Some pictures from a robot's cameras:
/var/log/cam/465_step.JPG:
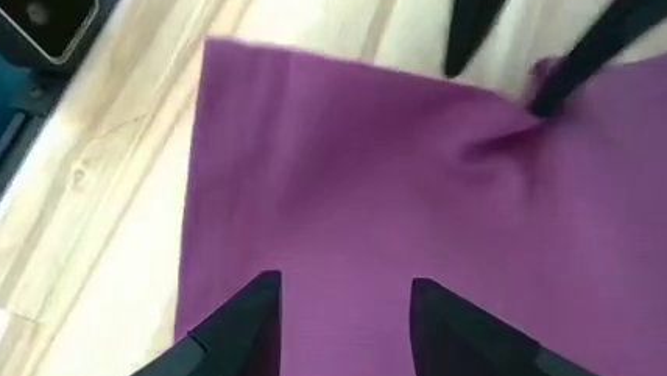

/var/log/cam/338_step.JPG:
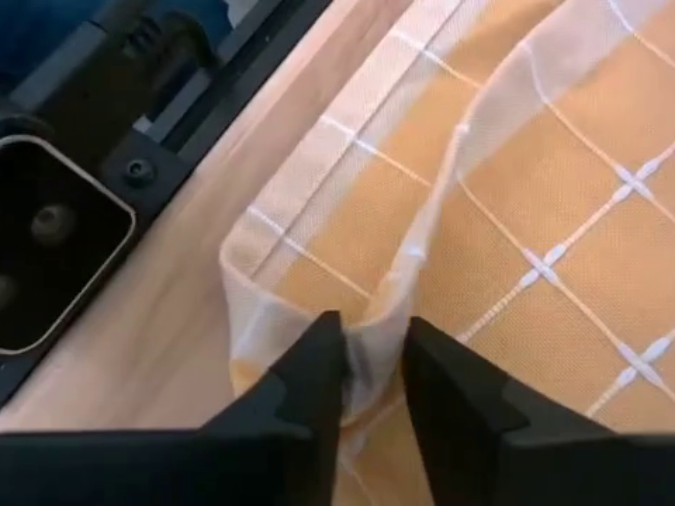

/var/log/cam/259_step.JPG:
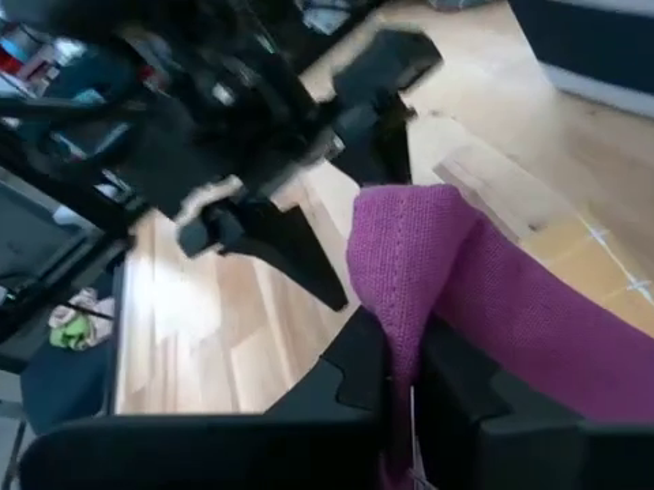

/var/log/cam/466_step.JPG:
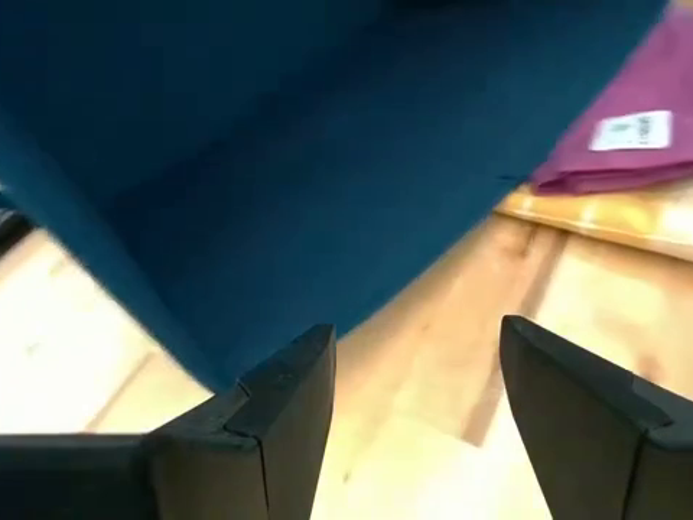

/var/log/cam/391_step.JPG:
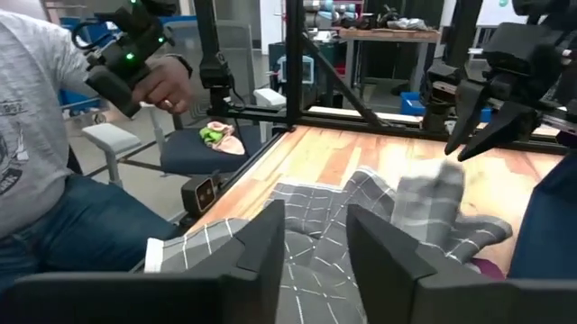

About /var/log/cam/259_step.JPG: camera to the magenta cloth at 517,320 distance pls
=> Around 0.110 m
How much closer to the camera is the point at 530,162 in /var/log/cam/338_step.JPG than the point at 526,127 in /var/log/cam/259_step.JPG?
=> 0.187 m
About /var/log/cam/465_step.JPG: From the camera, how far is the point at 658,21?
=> Around 0.134 m
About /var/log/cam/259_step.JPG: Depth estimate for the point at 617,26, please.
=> Around 0.219 m
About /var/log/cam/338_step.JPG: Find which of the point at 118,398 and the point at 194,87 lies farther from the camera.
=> The point at 194,87
